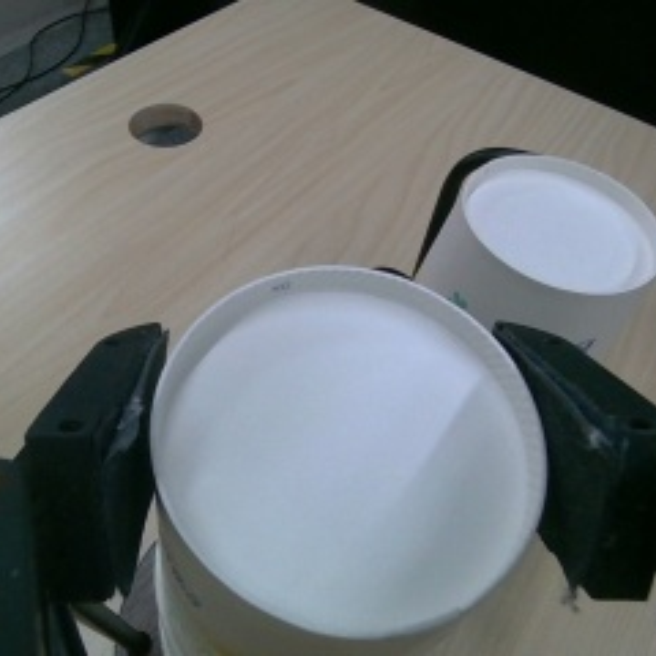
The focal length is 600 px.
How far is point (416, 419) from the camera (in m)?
0.084
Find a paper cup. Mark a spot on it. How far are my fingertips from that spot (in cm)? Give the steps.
Where the fingertips would meet: at (321, 367), depth ~ 11.4 cm
Paper cup: at (545, 255), depth ~ 14.9 cm
Ahead = object depth - fingertip depth = 14.9 - 11.4 = 3.5 cm
Right of the fingertips ~ 5.9 cm
Down from the fingertips ~ -2.6 cm
Total distance = sqrt(ahead**2 + right**2 + down**2) = sqrt(3.5**2 + 5.9**2 + (-2.6)**2) = 7.3 cm
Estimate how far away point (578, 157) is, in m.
0.412
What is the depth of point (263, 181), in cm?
37.1
